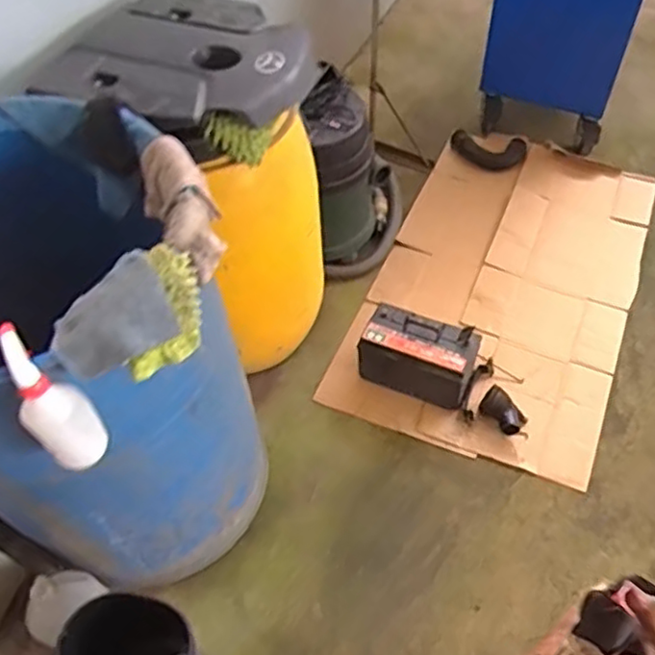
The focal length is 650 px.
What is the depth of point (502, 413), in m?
1.74
